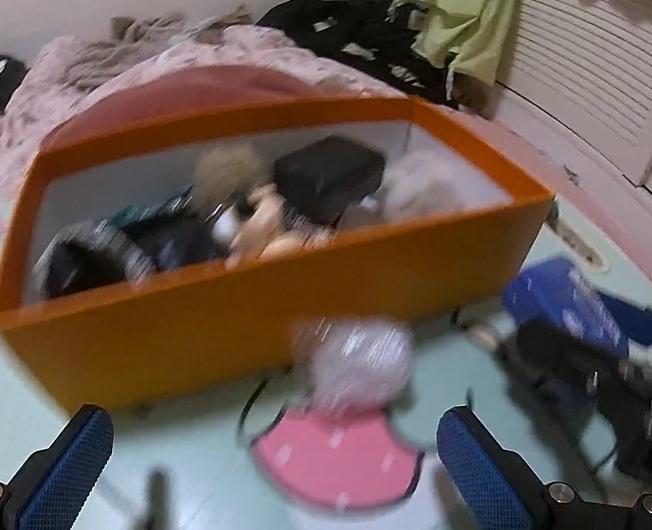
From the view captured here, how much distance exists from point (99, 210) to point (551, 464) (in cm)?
26.5

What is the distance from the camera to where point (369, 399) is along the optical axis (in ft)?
0.45

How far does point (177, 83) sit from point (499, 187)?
11.79 inches

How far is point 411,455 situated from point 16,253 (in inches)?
6.84

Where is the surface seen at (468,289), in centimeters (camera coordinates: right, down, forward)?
(7.1, 1.1, 18.5)

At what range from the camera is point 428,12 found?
3.117 feet

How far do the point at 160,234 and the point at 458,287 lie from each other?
139 mm

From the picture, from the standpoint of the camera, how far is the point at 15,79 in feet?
2.50

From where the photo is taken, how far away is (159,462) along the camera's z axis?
122 mm

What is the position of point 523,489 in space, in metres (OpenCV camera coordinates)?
(0.045, 0.047, 0.066)

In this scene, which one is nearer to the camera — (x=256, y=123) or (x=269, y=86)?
(x=256, y=123)

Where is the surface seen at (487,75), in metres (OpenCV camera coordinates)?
(0.450, -0.516, 0.902)

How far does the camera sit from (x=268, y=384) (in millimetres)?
154

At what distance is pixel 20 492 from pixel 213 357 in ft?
0.28

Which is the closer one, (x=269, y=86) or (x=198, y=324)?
(x=198, y=324)

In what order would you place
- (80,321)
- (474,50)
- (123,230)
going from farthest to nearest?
(474,50)
(123,230)
(80,321)

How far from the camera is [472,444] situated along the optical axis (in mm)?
87

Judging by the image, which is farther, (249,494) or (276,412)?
(276,412)

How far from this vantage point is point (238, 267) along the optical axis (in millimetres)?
106

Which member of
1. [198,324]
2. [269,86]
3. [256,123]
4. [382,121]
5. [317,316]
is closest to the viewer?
[198,324]

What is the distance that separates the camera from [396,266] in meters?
0.14

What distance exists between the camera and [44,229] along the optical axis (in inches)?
5.91

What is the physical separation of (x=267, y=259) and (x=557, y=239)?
25.1cm
